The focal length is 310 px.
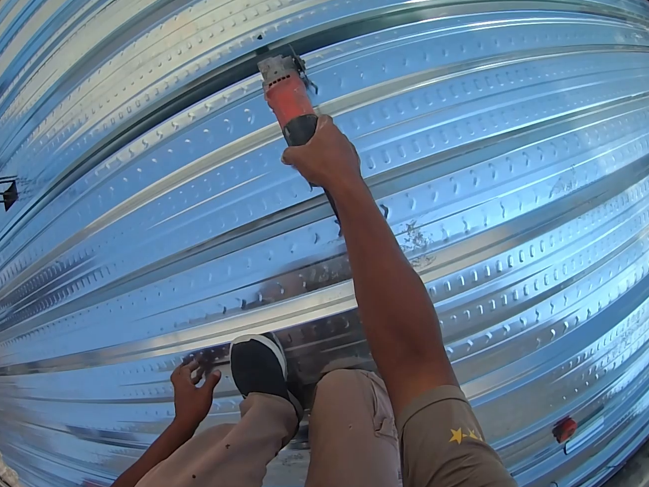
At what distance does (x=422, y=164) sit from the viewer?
53.2 centimetres

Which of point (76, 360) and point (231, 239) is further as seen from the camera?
point (76, 360)

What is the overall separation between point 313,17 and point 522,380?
3.024 ft

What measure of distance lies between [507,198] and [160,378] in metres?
0.884

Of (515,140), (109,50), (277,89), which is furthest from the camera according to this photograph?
(109,50)

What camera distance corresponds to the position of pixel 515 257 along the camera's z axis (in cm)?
50.2

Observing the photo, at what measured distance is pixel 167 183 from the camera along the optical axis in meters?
0.537

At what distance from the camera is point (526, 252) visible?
498mm

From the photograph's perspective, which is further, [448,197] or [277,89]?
[448,197]

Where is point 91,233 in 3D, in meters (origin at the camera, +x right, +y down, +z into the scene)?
(-0.536, -0.027, 0.558)

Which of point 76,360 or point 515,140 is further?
point 76,360

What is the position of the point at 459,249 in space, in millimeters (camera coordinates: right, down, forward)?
(264, 10, 555)

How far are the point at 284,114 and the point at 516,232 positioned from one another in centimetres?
49.8

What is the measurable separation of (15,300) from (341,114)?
3.701 feet

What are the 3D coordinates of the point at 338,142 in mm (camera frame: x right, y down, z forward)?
(21, -133, 390)

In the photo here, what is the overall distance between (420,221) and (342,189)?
0.803 feet

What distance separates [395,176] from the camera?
1.770 feet

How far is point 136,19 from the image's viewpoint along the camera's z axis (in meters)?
0.539

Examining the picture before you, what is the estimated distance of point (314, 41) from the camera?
565 millimetres

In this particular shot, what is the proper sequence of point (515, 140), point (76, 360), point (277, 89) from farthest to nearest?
point (76, 360)
point (515, 140)
point (277, 89)

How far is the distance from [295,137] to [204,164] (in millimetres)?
206

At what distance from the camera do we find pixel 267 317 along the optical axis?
0.591 metres

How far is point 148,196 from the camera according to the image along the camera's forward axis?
0.539 m
